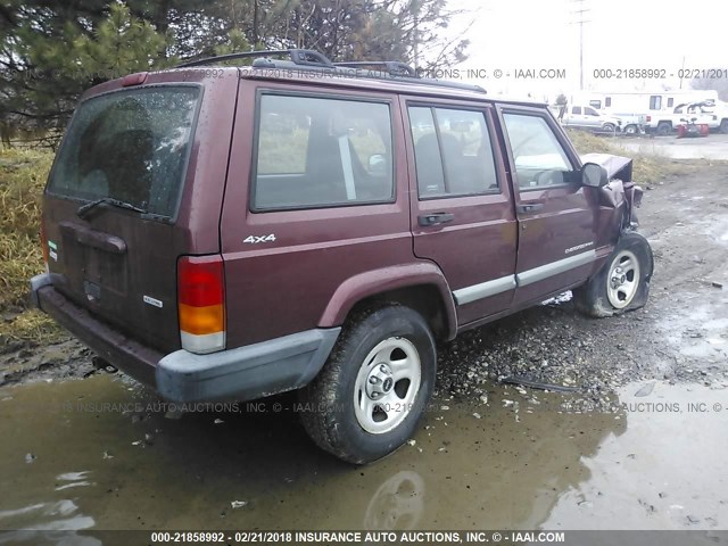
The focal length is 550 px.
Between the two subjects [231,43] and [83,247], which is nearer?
[83,247]

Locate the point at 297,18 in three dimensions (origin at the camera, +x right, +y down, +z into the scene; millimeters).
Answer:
(-888, -3391, 7332)

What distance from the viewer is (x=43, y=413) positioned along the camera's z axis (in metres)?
3.39

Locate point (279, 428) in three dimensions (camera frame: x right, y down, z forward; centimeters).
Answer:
(-50, 92, 326)

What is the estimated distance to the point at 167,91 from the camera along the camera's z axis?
7.93ft

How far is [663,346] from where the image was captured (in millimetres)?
4238

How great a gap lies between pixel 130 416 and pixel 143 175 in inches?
65.6

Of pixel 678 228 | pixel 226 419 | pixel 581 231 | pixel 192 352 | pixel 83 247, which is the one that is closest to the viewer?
pixel 192 352

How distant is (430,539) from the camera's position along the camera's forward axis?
2387mm

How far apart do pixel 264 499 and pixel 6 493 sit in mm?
1251

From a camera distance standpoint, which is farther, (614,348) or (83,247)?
(614,348)

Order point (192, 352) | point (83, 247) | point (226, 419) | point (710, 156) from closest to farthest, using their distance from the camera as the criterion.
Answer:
1. point (192, 352)
2. point (83, 247)
3. point (226, 419)
4. point (710, 156)

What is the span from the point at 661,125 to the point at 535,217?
31139mm

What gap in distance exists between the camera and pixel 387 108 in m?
2.86

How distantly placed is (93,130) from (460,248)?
6.76 ft

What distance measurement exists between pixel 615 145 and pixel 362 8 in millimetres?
13180

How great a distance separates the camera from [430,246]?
2951 millimetres

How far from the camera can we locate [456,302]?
3.19 m

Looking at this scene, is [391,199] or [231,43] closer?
[391,199]

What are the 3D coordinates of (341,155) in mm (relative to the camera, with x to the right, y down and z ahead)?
(-108, -575, 2686)

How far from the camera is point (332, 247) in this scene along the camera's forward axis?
2.50 metres

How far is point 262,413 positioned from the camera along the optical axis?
3436 mm

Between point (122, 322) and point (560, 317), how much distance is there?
11.9 feet
